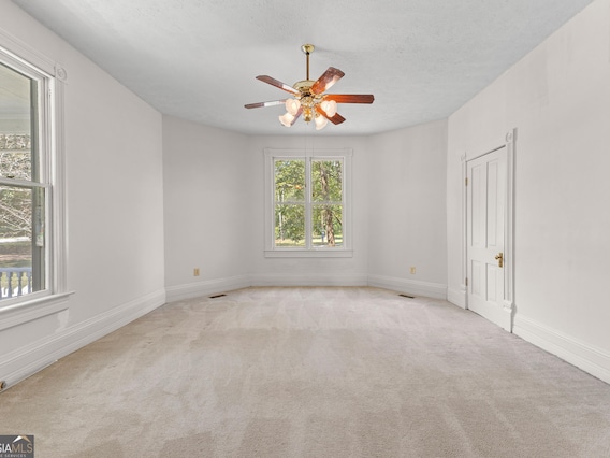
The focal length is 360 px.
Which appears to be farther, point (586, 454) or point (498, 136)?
point (498, 136)

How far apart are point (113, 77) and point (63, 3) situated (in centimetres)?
139

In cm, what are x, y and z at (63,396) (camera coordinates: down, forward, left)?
(112, 246, 162)

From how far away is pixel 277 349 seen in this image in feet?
11.0

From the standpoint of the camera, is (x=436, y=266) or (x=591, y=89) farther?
(x=436, y=266)

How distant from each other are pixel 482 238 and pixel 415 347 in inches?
74.7

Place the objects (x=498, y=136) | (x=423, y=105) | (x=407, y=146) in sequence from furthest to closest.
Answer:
(x=407, y=146) > (x=423, y=105) > (x=498, y=136)

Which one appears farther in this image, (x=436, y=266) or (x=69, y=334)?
(x=436, y=266)

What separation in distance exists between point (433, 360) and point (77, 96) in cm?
401

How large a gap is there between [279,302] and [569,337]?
348 centimetres

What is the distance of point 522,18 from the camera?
9.44 ft

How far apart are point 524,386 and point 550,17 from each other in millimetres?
2847

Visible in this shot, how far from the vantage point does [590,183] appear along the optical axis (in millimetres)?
2743

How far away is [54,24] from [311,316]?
3.83 meters

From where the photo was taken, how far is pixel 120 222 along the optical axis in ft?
13.8

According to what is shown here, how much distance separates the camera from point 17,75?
9.41 feet

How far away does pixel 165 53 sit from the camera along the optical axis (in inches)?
136

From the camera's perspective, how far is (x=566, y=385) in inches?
101

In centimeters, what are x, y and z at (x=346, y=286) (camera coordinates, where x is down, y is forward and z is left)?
(105, 664, -76)

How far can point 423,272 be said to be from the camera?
5.85 meters

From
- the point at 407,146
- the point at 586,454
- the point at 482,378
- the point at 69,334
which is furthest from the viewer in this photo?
the point at 407,146

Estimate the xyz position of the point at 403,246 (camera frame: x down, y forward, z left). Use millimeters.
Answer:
(302, 6160, -1675)

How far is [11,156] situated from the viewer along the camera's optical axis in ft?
9.09
